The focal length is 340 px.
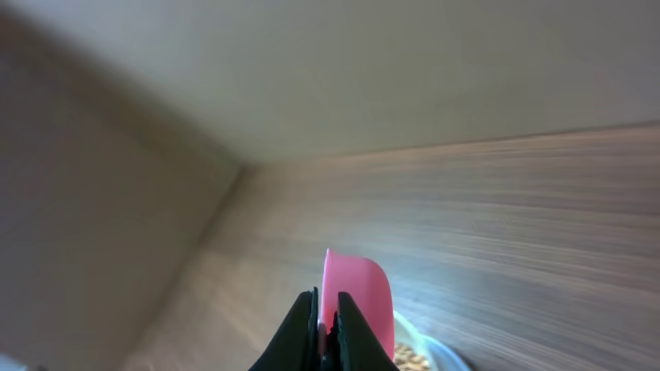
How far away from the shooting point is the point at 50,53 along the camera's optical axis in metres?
0.76

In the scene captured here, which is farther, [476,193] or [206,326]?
[206,326]

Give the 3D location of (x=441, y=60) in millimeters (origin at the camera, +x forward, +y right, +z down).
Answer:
(361, 125, -135)

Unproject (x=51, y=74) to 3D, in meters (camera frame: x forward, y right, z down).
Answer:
(0.765, -0.636, -0.255)

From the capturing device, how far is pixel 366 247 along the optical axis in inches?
19.17

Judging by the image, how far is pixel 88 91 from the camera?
0.80m

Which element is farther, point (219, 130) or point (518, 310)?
point (219, 130)

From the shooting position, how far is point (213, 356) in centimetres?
59.7

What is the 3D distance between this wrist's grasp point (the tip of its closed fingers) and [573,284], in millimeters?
296

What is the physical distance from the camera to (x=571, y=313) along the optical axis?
279 mm

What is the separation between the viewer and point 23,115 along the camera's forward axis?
73.7cm

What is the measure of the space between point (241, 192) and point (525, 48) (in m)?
0.76

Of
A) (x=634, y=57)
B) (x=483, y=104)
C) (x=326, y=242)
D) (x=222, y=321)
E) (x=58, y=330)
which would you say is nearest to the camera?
(x=634, y=57)

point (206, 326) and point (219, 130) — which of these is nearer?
point (206, 326)

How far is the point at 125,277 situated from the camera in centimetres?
84.4

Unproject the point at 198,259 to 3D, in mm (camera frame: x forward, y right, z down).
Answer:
(885, -339, 197)

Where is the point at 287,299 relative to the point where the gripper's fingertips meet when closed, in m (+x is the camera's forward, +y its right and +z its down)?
(0.450, -0.064, 0.152)

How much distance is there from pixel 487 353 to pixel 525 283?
7.5 cm

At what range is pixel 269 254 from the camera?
0.66 meters

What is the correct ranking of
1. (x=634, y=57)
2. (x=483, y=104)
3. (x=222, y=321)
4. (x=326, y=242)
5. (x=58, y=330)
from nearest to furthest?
(x=634, y=57)
(x=483, y=104)
(x=326, y=242)
(x=222, y=321)
(x=58, y=330)

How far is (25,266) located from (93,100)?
0.41 meters

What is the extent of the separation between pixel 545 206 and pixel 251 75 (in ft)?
1.51

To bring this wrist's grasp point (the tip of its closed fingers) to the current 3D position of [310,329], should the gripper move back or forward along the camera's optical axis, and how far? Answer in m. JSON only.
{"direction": "back", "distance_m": 0.024}

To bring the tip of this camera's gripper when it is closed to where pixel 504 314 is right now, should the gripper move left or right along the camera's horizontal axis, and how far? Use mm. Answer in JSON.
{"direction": "right", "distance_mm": 169}

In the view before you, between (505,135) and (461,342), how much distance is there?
255 millimetres

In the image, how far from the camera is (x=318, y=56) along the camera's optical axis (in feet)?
1.45

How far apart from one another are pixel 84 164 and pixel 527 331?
36.68 inches
